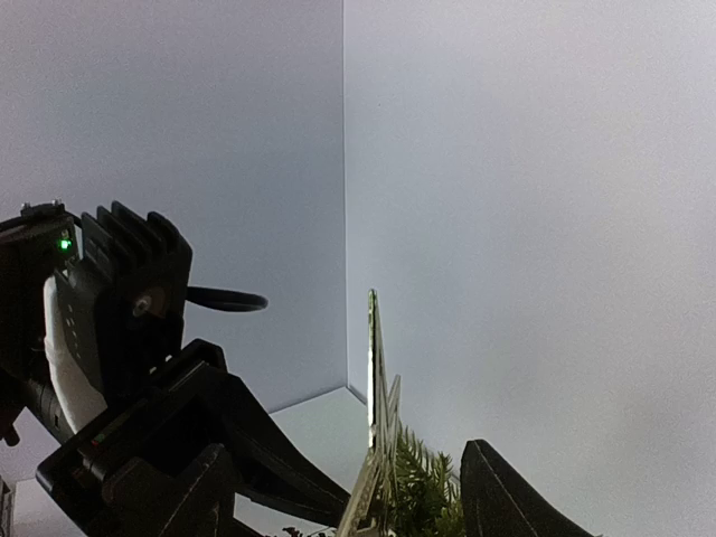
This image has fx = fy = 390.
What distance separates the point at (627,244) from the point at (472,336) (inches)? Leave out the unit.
9.5

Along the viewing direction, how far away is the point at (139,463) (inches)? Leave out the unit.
4.1

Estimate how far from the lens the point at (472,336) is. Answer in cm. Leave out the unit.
48.9

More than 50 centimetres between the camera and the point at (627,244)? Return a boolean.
False

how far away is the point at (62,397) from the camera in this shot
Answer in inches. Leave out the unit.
4.3

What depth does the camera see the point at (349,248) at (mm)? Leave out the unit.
698

